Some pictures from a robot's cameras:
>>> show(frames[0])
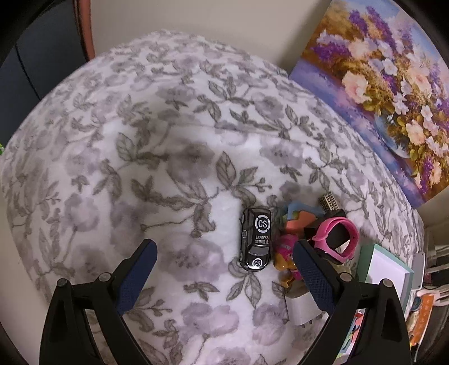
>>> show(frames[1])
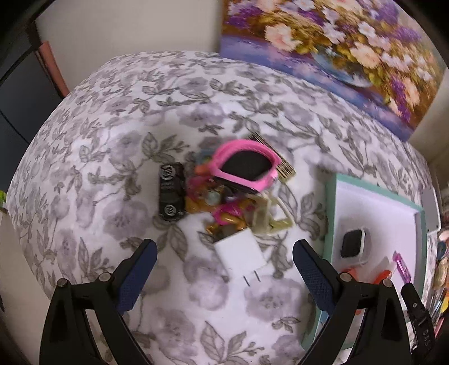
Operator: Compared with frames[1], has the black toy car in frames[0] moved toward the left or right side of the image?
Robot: right
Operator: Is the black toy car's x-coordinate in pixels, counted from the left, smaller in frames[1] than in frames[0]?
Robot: yes
